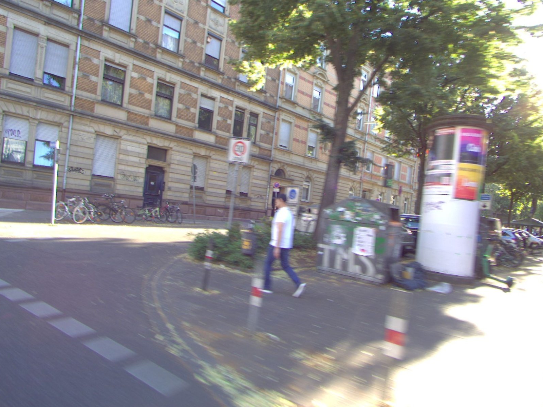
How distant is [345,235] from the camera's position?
24.8 ft

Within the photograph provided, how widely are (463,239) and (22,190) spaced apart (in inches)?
692

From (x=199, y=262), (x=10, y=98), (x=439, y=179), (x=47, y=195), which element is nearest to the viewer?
(x=199, y=262)

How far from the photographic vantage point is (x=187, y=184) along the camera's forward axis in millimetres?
20732

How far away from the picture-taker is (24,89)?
15199mm

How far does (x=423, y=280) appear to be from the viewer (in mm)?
7646

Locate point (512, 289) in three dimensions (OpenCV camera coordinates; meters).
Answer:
(6.15, 2.10, 8.33)

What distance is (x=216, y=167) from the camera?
22029 millimetres

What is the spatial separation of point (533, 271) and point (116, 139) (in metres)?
19.8

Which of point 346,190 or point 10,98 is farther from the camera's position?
point 346,190

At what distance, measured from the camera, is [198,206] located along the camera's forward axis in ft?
69.5

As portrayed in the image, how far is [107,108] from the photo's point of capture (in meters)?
17.5

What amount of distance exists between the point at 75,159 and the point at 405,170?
110 feet

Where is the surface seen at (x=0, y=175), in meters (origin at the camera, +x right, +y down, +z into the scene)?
(-11.87, -1.15, 15.00)

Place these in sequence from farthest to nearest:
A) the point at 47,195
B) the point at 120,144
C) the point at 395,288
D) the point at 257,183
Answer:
the point at 257,183, the point at 120,144, the point at 47,195, the point at 395,288

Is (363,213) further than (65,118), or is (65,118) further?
(65,118)

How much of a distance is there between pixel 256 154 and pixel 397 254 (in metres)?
17.4

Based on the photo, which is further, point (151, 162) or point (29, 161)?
point (151, 162)

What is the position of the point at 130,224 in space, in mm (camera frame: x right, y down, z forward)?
(-5999, 884, 14438)

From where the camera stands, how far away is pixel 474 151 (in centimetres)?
820

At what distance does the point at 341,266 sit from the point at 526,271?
9044 mm

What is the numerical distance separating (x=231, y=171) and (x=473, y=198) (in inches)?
668

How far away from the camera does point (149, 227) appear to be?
14180 mm
